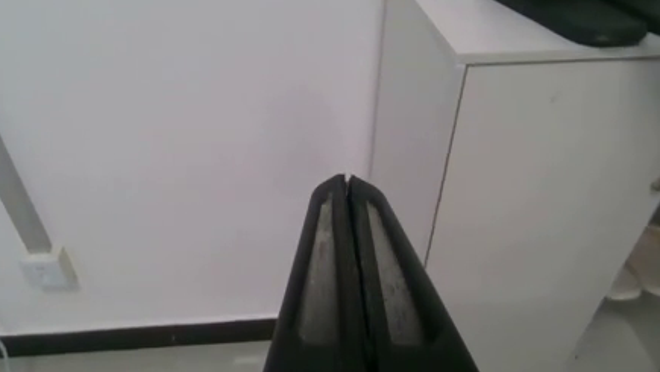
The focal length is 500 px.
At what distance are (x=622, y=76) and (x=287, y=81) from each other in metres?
0.41

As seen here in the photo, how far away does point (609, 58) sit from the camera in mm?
419

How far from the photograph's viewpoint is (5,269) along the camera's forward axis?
852mm

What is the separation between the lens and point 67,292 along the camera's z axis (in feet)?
2.96

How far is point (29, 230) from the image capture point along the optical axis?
0.79 m

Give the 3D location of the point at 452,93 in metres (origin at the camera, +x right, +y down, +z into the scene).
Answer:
(0.102, -0.077, 0.428)

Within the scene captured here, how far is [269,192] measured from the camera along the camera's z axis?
32.07 inches

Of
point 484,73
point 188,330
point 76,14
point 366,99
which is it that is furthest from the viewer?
point 188,330

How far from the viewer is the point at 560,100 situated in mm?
437

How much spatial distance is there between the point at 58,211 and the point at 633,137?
0.79 metres

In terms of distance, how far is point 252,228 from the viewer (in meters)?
0.86

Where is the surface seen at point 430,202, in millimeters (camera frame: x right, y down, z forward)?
(100, 17, 507)

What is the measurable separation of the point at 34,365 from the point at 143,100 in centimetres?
67.2

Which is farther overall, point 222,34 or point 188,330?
point 188,330

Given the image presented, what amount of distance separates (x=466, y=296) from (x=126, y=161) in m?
0.52

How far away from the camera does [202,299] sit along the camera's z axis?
957 mm

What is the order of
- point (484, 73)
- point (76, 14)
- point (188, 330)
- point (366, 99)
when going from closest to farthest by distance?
1. point (484, 73)
2. point (76, 14)
3. point (366, 99)
4. point (188, 330)

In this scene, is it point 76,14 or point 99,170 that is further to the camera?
point 99,170

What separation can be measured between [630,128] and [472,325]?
297 mm

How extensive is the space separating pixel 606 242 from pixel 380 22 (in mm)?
381

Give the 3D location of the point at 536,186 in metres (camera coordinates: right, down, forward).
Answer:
(0.200, 0.000, 0.495)

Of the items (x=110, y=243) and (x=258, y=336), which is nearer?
(x=110, y=243)

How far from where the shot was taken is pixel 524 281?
1.932 feet
